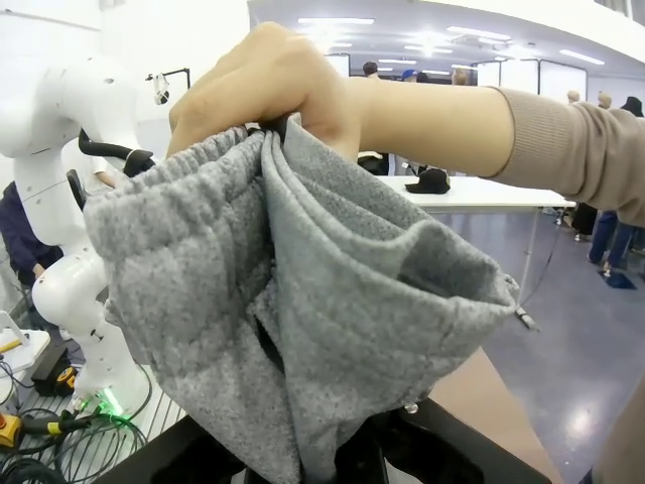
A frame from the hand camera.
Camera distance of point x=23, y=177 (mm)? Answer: The depth is 506 mm.
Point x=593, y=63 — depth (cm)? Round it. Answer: 426 cm or so.
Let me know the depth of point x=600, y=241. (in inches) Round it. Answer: Close to 105 in.
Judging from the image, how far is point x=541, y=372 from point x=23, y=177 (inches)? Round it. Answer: roughly 90 in
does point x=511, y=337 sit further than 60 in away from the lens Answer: yes
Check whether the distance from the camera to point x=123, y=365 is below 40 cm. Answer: no
